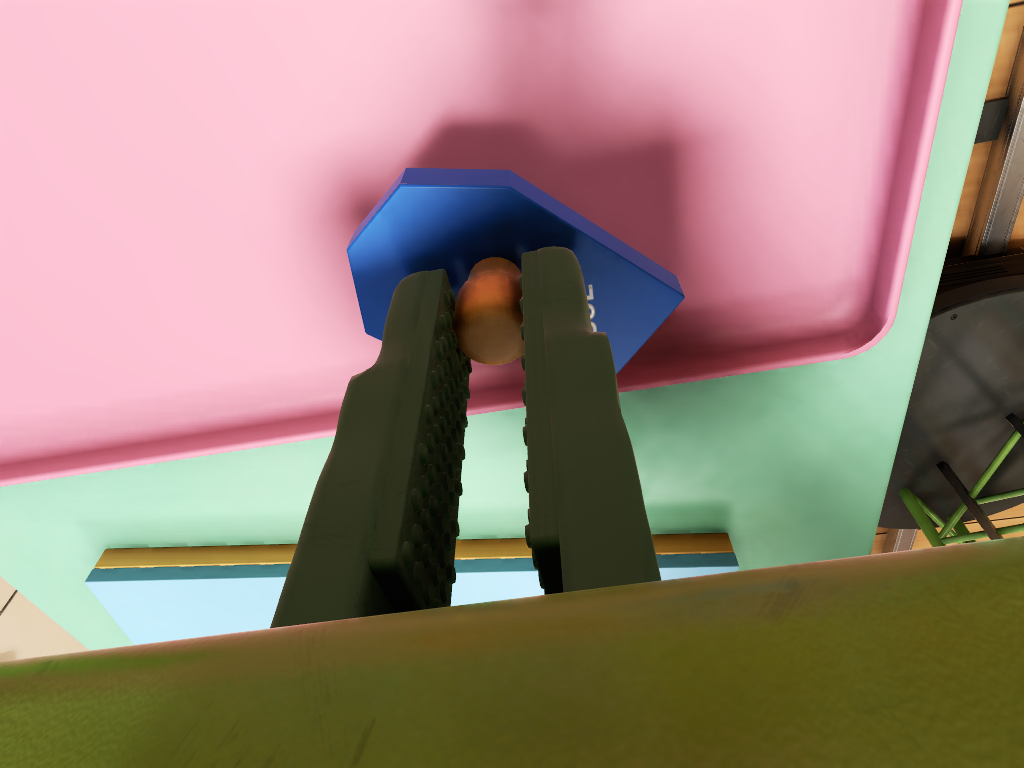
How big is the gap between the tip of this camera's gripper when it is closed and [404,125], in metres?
0.069

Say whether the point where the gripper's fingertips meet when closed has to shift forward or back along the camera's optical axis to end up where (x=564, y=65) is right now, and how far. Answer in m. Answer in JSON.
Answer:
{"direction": "forward", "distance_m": 0.030}

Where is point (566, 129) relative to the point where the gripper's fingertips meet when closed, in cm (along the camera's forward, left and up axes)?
(4.0, -2.0, 4.8)

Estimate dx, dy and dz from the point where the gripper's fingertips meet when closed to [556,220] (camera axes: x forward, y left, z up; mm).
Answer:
(-15, -13, 7)

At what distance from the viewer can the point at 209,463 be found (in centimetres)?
27.7

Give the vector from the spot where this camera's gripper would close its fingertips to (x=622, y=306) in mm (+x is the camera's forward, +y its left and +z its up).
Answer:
(-2, -29, -9)

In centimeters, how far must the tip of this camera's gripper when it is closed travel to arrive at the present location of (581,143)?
6.7

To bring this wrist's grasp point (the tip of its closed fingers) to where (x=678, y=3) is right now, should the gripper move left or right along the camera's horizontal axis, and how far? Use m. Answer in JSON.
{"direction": "right", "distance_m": 0.047}

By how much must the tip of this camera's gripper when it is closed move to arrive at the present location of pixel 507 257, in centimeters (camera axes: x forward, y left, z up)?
(-0.9, -0.3, 0.1)

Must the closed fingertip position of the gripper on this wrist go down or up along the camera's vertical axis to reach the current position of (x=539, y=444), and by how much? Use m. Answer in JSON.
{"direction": "down", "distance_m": 0.034}

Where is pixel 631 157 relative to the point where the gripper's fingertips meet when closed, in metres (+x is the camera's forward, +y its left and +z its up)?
(0.046, -0.040, 0.042)

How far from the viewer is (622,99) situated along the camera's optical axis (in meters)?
0.179

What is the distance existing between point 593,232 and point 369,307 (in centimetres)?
5.3

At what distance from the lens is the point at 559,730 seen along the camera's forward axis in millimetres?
41

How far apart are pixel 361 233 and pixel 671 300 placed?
69 mm

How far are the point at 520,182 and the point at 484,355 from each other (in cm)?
3.8

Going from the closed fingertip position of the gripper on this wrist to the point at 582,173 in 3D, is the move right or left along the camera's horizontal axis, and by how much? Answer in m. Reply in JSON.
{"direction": "right", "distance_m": 0.025}

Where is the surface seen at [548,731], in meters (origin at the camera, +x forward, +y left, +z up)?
(0.041, -0.002, -0.023)

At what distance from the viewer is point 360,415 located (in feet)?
0.303

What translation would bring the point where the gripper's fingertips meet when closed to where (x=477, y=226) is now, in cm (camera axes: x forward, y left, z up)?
(-1.4, 0.4, 0.6)
